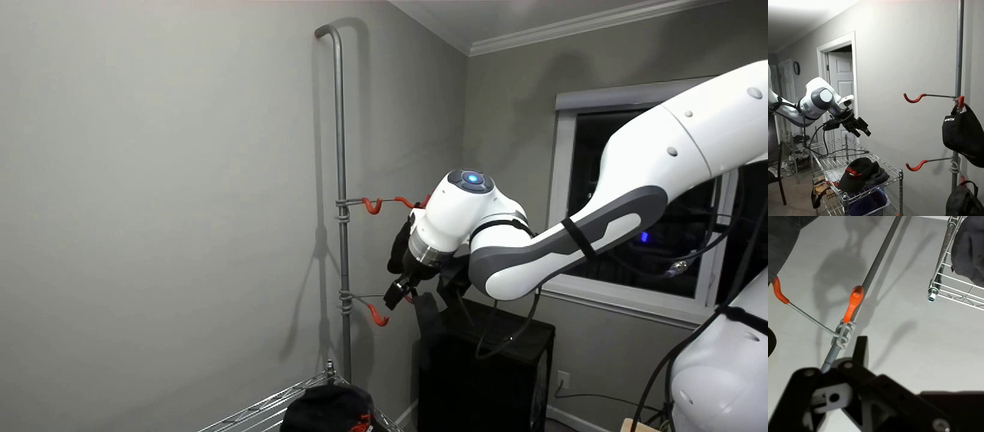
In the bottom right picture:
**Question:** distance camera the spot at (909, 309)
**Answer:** 0.932 meters

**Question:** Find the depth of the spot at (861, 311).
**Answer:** 0.945 meters

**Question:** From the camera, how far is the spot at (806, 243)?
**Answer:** 1.253 meters

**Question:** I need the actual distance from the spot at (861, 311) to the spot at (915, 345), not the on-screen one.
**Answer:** 0.275 meters

